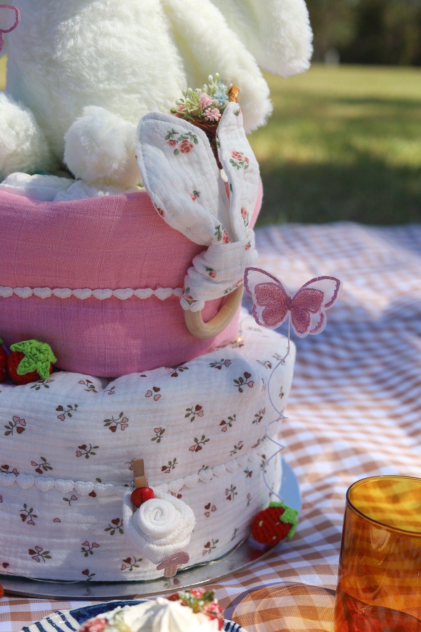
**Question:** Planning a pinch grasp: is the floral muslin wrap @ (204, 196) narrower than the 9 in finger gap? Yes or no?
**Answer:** yes

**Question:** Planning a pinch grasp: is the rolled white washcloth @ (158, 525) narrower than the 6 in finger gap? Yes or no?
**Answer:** yes

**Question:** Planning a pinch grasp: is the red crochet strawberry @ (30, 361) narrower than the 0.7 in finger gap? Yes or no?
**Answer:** no

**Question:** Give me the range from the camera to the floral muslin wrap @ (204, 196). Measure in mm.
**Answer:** Estimated at 934 mm.

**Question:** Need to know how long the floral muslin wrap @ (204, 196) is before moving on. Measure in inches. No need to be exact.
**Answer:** It's about 7 in long.

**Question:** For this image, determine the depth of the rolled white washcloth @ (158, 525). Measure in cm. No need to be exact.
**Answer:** It's 90 cm away.

